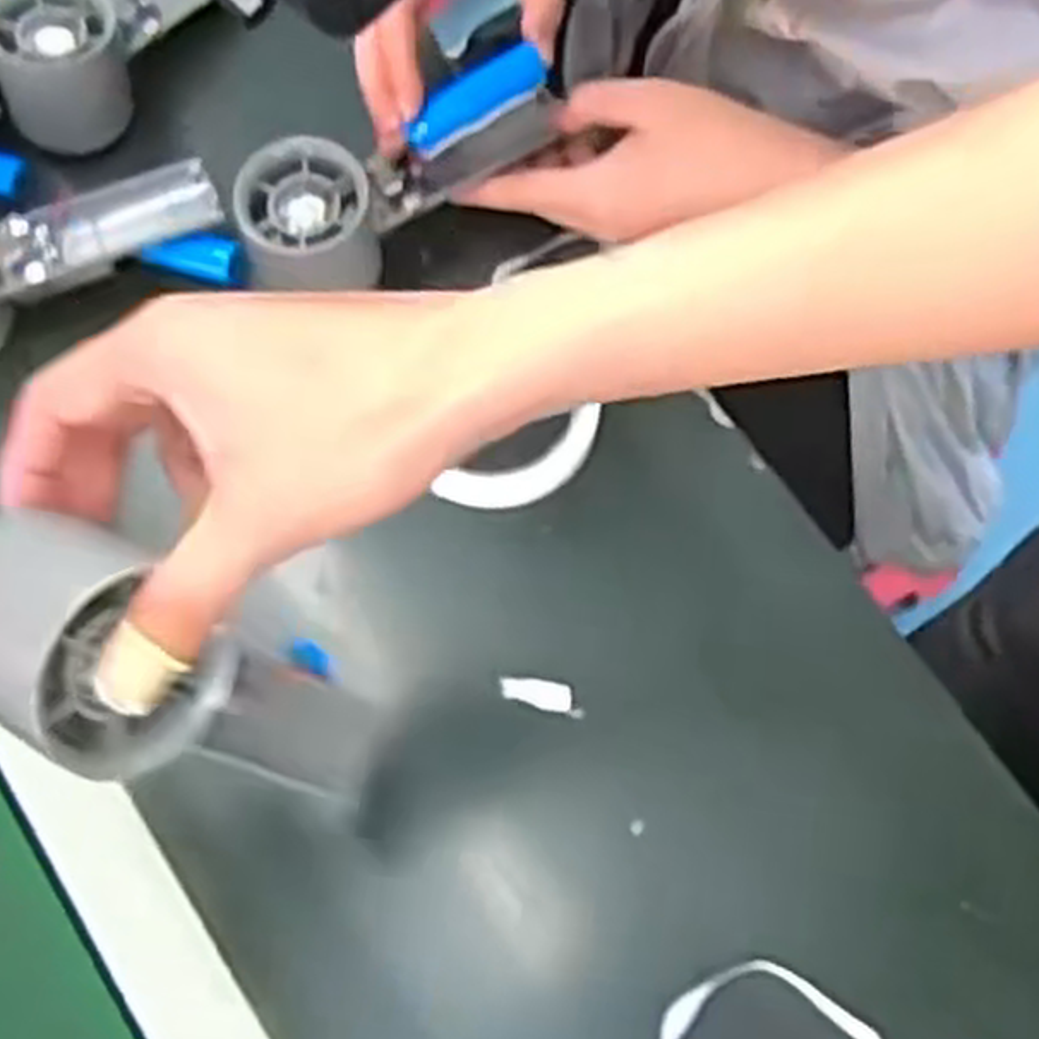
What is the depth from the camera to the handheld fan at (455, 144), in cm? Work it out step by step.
Edge pixels: (240, 243), (557, 115)
Real span parallel to the image plane ~ 15.3 cm
Apparent span = sqrt((557 - 240)**2 + (243 - 115)**2) = 342 px
Focal length ~ 1330 px
Depth = focal length * real span / apparent span = 1330 * 15.3 / 342 = 59.5 cm
